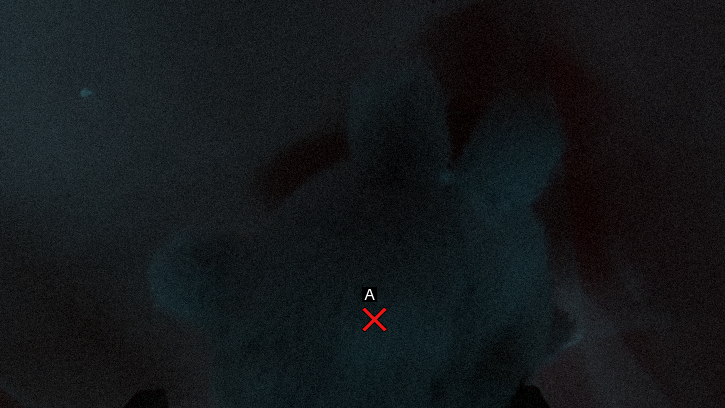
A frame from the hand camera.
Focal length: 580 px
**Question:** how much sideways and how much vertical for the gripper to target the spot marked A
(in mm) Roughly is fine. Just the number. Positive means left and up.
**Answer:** (-10, 38)

